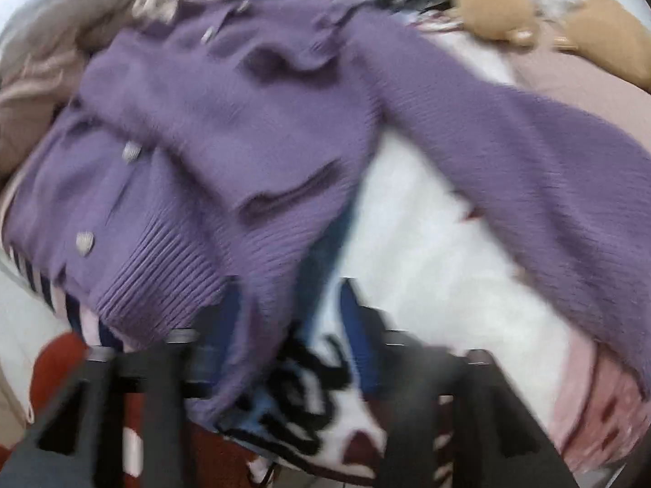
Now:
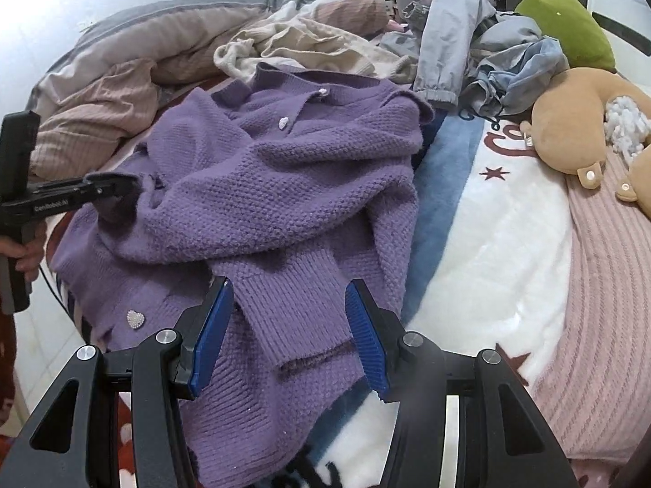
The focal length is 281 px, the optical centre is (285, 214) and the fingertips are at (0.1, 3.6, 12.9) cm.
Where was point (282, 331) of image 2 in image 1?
[241, 167]
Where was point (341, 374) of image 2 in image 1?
[314, 213]
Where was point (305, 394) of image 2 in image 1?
[277, 239]
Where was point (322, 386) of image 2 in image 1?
[295, 227]
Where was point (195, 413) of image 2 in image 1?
[159, 309]
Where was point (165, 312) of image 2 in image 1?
[114, 224]
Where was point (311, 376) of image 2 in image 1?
[281, 219]
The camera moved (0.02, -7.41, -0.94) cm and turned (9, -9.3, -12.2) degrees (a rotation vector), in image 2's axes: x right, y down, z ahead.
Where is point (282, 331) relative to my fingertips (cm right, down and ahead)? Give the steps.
Match in image 1: (241, 167)
Lens distortion: small
Without the rotation = (241, 167) rotated by (-9, 9.3, 12.2) degrees = (293, 208)
Disparity in y = 208 - 331 = -123 px
Pixels from centre = 208 - 214 = -6 px
Depth = (focal length × move down - pixels from centre × move ahead) / disparity = (281 × (-7.41) - (-6) × (-0.94)) / (-123) = (-2082.21 - 5.64) / (-123) = -2087.85 / (-123) = 17.0 cm
Right of the camera ≈ -0.2 cm
Down from the camera ≈ 7.6 cm
Offset = (right, down, depth) - fingertips = (-0.2, 7.6, 17.0) - (0.1, 3.6, 12.9) = (-0.3, 4.0, 4.1) cm
Would the fingertips close on that exact spot? no
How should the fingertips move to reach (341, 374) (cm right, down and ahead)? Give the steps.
Match in image 1: (314, 213)
Lens distortion: too large to triangulate
Depth ≈ 15.7 cm
Right of the camera ≈ 3.6 cm
Down from the camera ≈ 10.3 cm
Offset = (right, down, depth) - fingertips = (3.6, 10.3, 15.7) - (0.1, 3.6, 12.9) = (3.5, 6.7, 2.8) cm
Would the fingertips close on that exact spot? no
